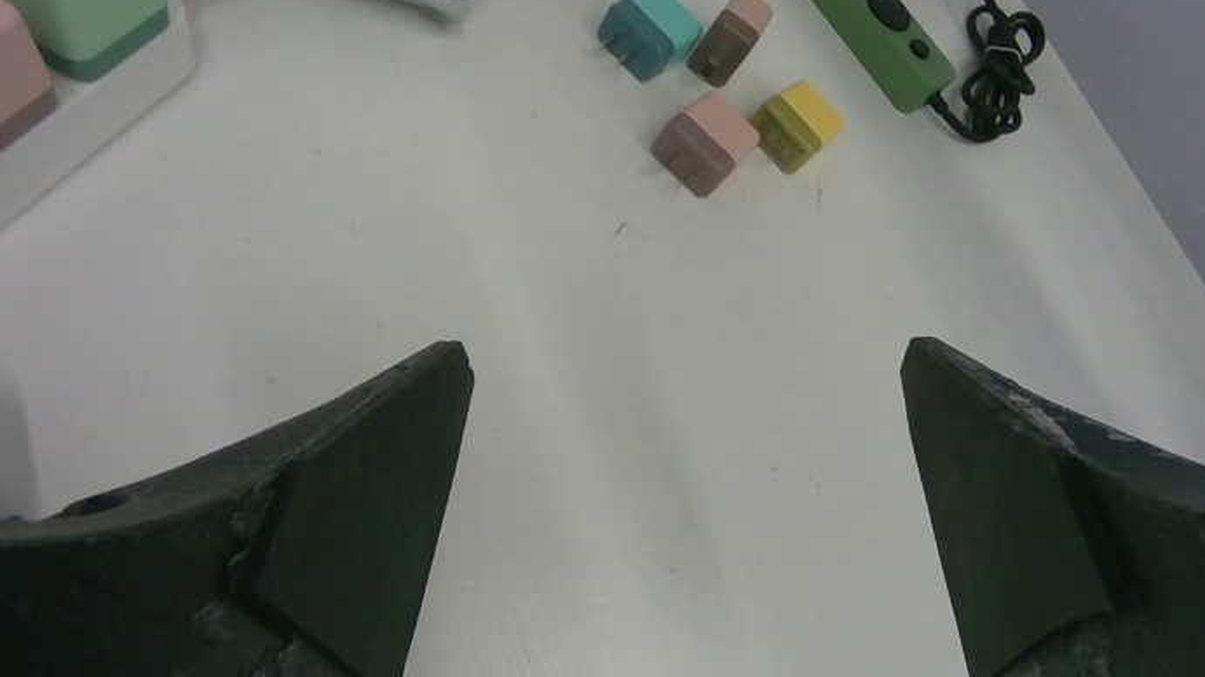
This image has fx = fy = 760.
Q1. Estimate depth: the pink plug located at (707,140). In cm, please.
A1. 39.2cm

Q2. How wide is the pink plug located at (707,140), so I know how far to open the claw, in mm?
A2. 51mm

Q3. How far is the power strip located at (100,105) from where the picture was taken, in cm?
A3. 26.6cm

